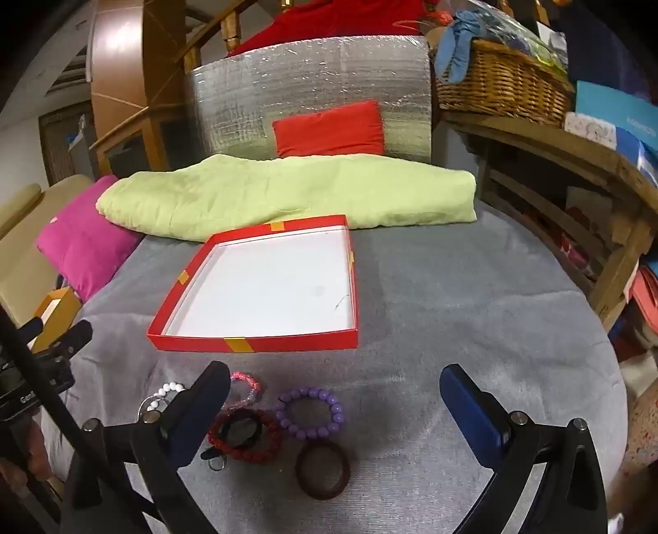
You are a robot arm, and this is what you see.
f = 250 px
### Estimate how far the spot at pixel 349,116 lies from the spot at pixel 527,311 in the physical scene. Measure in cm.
Straight line: 84.6 cm.

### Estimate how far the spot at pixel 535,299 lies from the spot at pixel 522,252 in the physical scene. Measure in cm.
Straight line: 13.2 cm.

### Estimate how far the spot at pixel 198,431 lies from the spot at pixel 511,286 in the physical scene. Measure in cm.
Straight line: 39.0 cm.

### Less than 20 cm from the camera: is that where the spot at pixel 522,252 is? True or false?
False

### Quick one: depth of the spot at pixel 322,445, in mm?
The depth is 180 mm.

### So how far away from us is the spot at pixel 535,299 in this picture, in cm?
It's 27.7 cm away.

